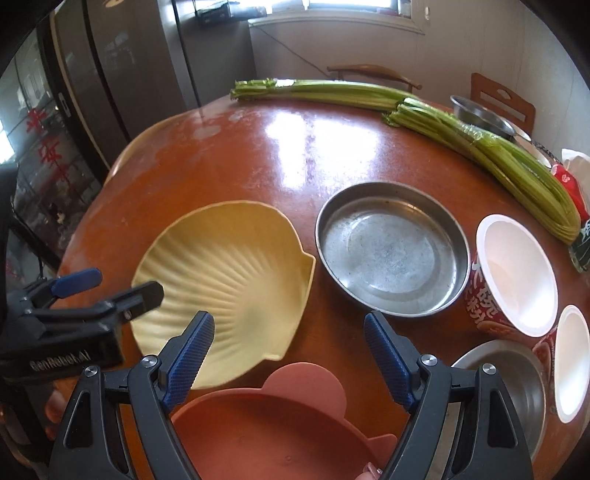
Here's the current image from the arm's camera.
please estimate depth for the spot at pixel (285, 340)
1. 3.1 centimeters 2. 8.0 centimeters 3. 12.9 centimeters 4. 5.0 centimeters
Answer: 3.
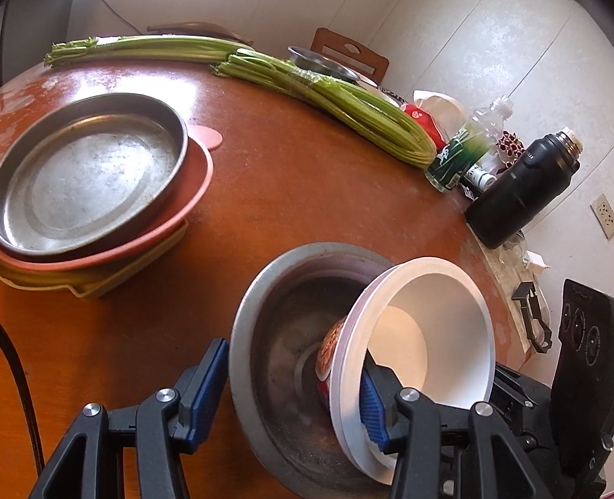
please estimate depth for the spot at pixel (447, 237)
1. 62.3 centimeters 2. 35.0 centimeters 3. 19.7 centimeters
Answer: 2.
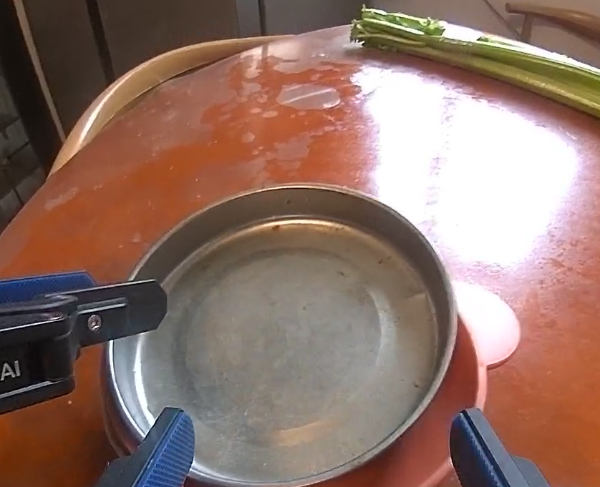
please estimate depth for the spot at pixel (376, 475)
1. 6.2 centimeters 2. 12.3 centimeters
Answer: 2.
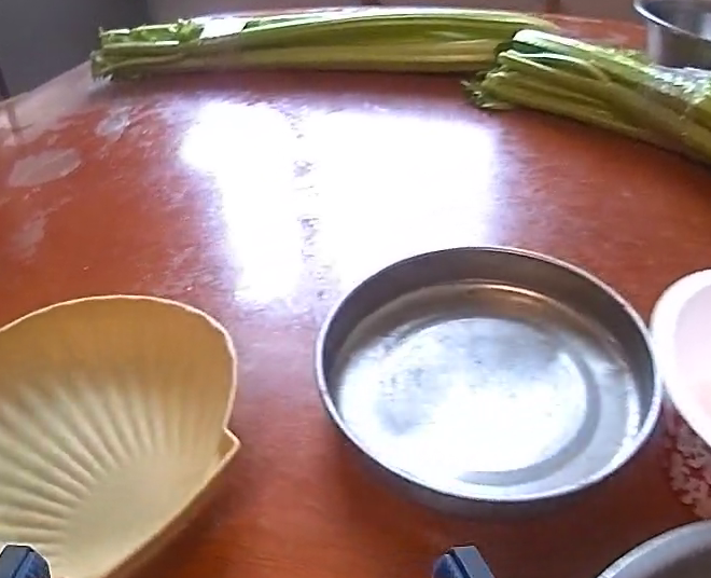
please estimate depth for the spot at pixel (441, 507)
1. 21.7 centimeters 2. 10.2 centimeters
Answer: 1.
